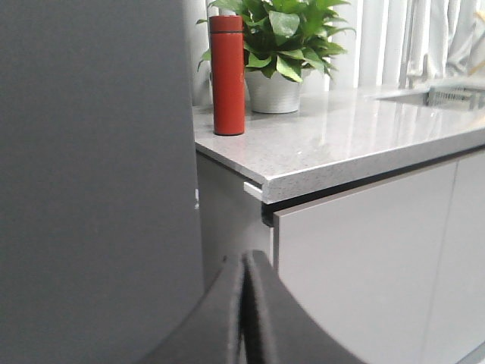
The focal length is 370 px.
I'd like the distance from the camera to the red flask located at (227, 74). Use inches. 32.1
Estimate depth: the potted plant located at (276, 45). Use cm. 93.8
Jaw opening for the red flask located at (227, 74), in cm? 7.3
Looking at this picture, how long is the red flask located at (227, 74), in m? 0.255
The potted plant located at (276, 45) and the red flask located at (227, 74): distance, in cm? 20.0
